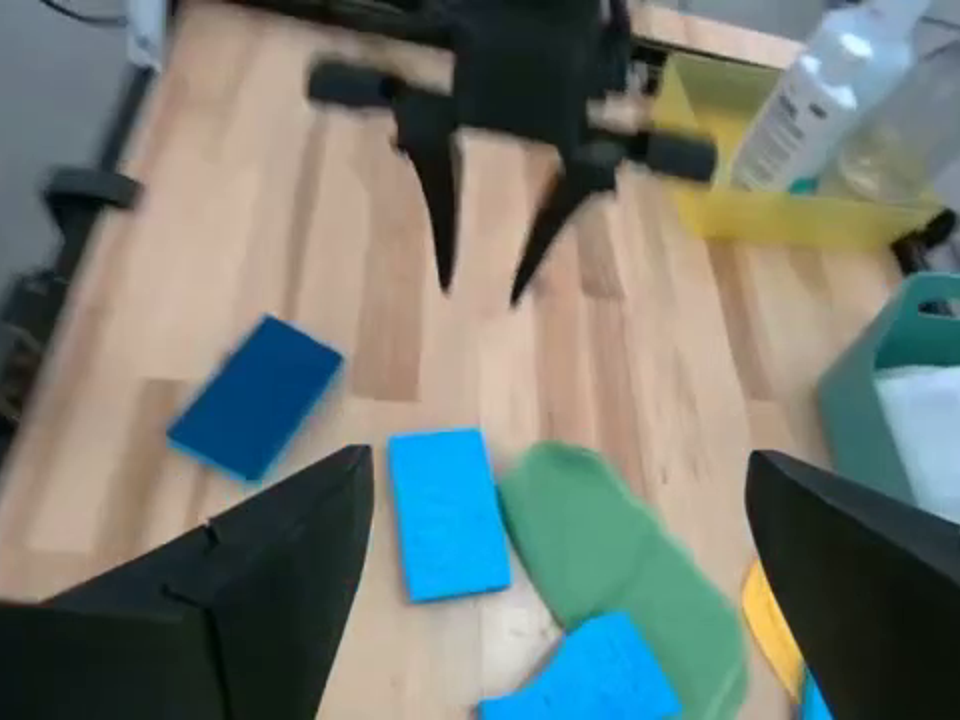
### How far do I shift left or right to line up with the green cloth at pixel (607, 563)?
a. 2.3 inches to the right
b. 2.3 inches to the left
a. 2.3 inches to the right

### In the image, to point at the green cloth at pixel (607, 563), up or down for the end effector?
a. up
b. down
b. down

### What is the light-blue sponge at pixel (443, 477)'s position relative to the fingertips, in the tool frame?
a. 1.9 inches to the left, then 6.2 inches up, then 10.5 inches forward
b. 1.9 inches to the left, then 6.2 inches down, then 10.5 inches forward
c. 1.9 inches to the right, then 6.2 inches up, then 10.5 inches forward
d. 1.9 inches to the right, then 6.2 inches down, then 10.5 inches forward
b. 1.9 inches to the left, then 6.2 inches down, then 10.5 inches forward

